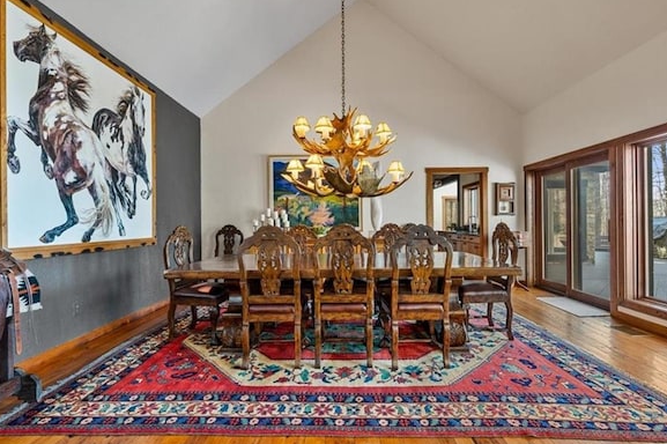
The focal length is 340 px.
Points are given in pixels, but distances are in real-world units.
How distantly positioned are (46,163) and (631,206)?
5806 mm

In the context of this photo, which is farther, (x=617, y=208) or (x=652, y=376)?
(x=617, y=208)

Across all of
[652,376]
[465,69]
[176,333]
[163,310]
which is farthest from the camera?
[465,69]

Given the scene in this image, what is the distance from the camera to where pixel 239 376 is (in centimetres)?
249

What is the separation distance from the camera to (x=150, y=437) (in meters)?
1.85

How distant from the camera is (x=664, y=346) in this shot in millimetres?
2998

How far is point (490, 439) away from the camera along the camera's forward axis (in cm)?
177

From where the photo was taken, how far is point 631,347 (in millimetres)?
2979

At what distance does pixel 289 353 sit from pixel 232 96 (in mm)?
4768

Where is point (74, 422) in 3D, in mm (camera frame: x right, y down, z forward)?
(-1452, 1125, 1981)

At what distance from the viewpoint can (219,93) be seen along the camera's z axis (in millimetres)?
5712

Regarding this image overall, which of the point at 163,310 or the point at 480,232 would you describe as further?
the point at 480,232

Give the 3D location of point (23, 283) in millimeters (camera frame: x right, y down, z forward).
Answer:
(-1838, 365, 2082)

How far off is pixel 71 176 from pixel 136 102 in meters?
1.45

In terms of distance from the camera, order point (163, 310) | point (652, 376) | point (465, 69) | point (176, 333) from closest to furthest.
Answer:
point (652, 376) → point (176, 333) → point (163, 310) → point (465, 69)

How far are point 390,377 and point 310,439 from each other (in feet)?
2.68

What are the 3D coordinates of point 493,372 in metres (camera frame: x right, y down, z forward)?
(1.17, 1.10, 2.49)

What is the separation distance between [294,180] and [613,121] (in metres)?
3.77

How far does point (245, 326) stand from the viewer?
8.32ft

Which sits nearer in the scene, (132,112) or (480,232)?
(132,112)

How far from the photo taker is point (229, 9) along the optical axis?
4152 millimetres

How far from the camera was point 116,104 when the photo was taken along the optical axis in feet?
12.2

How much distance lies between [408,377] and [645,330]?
2.89 metres
